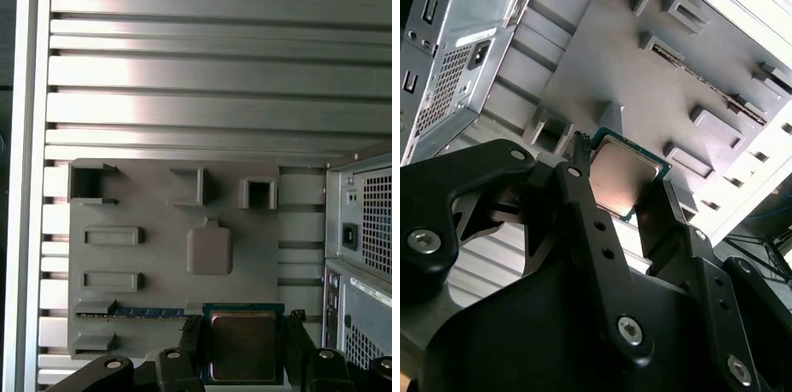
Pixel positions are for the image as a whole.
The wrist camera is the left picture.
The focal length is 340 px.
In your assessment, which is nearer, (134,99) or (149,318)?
(149,318)

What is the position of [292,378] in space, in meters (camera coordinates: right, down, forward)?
(0.036, 0.069, 0.124)

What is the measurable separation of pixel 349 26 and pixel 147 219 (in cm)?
30.2

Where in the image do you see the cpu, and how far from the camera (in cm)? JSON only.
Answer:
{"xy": [244, 347], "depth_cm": 14.7}

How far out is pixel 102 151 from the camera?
37.2 cm

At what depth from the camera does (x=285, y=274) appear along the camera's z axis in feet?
1.172

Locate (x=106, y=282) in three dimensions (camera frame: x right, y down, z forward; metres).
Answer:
(-0.091, 0.088, 0.351)

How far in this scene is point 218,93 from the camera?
14.37 inches

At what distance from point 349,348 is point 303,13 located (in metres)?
0.339

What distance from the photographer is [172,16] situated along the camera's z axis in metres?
0.368

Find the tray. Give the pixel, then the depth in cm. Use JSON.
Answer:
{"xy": [155, 286], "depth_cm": 35.8}

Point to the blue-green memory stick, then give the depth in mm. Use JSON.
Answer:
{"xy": [147, 311], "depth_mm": 349}

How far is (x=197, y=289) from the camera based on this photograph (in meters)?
0.355

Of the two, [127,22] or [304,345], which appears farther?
[127,22]

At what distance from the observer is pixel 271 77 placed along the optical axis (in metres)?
0.361

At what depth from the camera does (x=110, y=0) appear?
14.67 inches

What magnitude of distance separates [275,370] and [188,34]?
33.8 centimetres

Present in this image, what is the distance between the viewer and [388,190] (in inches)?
9.61

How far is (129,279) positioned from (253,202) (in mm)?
148

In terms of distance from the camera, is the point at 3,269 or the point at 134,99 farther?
the point at 3,269
